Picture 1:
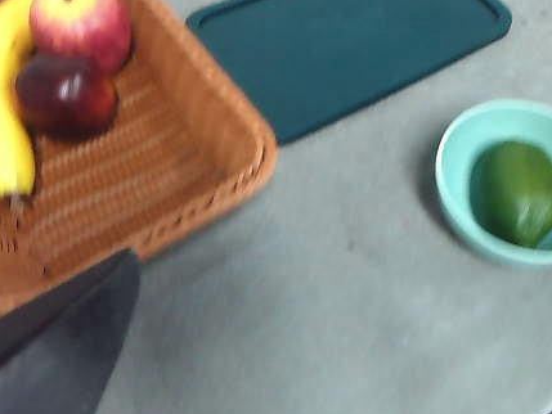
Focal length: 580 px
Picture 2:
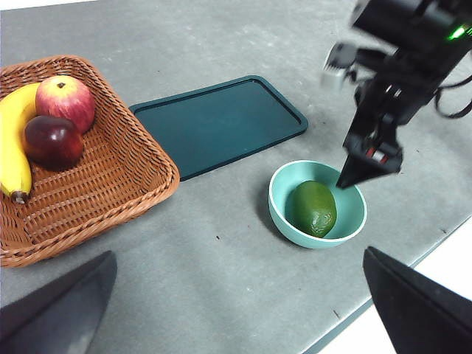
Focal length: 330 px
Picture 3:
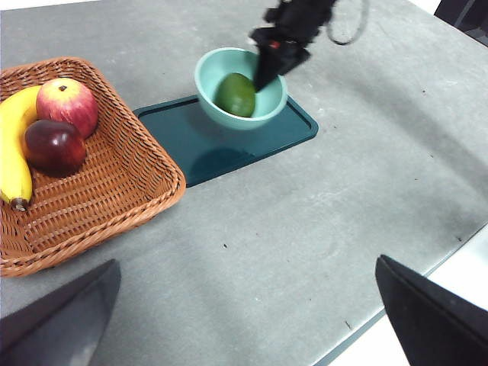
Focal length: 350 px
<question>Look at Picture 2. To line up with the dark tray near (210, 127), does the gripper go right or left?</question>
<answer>Left</answer>
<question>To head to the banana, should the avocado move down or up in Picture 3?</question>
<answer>Down</answer>
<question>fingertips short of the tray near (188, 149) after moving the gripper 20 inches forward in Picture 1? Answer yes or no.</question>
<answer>No</answer>
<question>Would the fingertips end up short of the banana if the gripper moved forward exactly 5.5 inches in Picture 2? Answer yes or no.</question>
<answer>Yes</answer>
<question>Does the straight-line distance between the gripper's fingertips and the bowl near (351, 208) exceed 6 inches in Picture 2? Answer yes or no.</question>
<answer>Yes</answer>
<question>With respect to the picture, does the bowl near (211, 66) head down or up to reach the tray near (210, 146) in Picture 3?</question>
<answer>Down</answer>
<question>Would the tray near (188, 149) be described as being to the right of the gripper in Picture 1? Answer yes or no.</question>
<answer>No</answer>
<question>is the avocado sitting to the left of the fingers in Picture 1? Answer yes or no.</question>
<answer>No</answer>
